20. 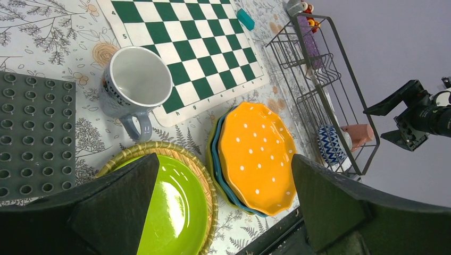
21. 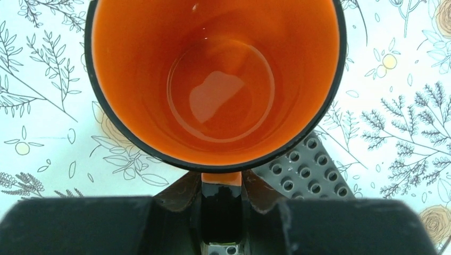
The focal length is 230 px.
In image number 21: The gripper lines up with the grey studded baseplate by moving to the right.
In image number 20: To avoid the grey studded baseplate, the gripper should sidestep right.
